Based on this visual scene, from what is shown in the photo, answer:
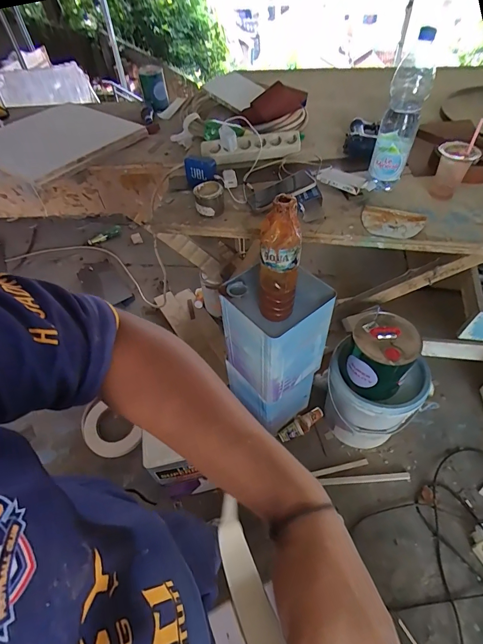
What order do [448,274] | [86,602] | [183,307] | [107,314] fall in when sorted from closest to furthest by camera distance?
[86,602]
[107,314]
[448,274]
[183,307]

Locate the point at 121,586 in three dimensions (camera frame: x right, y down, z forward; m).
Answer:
(-0.080, 0.176, 0.235)

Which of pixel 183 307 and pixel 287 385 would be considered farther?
pixel 183 307

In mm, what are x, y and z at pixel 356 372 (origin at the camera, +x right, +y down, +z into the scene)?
(339, 151, 1044)

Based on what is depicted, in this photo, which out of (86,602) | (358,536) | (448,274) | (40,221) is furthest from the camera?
(40,221)

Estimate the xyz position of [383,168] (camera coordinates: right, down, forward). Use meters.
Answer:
(0.364, -0.393, 0.905)

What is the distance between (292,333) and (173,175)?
59.9 centimetres

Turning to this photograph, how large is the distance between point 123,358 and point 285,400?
1034 mm

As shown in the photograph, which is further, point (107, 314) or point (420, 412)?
point (420, 412)

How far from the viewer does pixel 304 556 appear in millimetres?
206

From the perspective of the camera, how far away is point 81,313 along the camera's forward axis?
0.858 feet

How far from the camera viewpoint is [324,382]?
1.47 metres

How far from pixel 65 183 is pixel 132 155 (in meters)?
0.25

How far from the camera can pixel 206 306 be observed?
1836 millimetres

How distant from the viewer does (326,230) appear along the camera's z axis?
2.813 ft

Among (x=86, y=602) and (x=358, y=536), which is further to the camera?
(x=358, y=536)

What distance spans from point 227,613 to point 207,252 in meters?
1.36

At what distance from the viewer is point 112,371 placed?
0.29 metres

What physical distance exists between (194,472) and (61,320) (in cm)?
96.5

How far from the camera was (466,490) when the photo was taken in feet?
4.06

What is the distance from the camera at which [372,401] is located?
1.09 meters

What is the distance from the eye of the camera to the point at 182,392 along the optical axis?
276mm

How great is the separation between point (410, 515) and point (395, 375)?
561 millimetres
